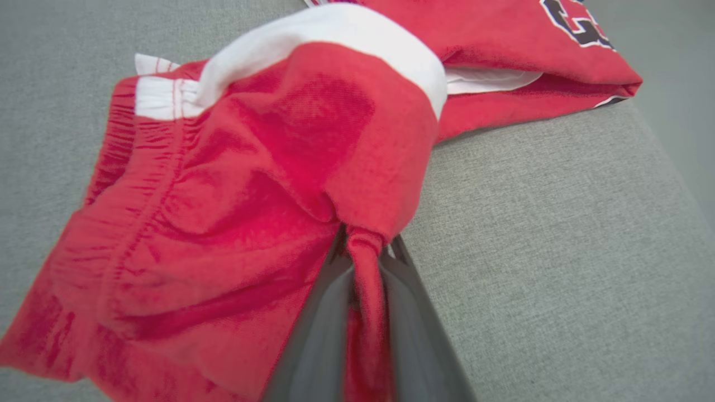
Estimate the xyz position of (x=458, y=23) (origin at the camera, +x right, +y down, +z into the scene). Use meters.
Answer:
(0.057, -0.101, 0.154)

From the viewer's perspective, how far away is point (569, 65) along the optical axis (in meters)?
0.158

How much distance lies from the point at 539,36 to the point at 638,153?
105mm

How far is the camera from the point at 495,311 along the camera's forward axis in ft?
0.456

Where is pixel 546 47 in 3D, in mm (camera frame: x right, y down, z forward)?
(110, -90, 158)

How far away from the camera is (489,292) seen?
0.142 m

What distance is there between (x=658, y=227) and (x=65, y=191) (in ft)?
1.116

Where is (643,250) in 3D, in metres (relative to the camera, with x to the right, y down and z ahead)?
(0.166, 0.029, 0.154)

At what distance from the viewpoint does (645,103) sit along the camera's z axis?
200 millimetres

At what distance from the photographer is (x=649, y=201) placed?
16.5 centimetres

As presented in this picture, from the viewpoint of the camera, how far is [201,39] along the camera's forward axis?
18.5cm

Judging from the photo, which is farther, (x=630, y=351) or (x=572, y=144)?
(x=572, y=144)

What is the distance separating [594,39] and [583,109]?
1.75 inches

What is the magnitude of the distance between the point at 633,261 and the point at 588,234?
0.029 meters

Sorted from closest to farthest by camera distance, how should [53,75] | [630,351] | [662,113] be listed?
[630,351]
[53,75]
[662,113]

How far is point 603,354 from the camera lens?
0.135 m

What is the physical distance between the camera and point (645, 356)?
135 mm

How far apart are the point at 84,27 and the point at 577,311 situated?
0.364m

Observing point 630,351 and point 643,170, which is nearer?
point 630,351

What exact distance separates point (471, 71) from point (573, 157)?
0.085 m

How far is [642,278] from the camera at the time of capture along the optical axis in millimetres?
149

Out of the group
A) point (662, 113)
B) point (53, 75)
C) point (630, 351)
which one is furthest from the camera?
point (662, 113)

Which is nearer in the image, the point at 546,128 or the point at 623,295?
the point at 623,295
